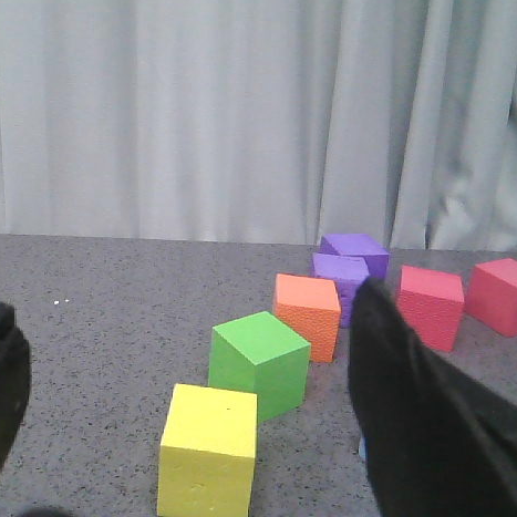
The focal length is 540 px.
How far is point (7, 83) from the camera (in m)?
0.698
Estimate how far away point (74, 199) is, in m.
0.763
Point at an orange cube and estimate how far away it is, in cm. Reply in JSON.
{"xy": [307, 306], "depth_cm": 51.3}
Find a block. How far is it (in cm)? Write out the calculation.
Pixel: (208, 440)
Endpoints: (161, 449), (255, 456)
Size in the image = √((255 - 161)² + (456 - 449)²) = 94 px
True size ≈ 5.9 cm
Distance = focal length × true size / size in the image = 540 × 5.9 / 94 = 33.9 cm
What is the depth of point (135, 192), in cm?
76.5
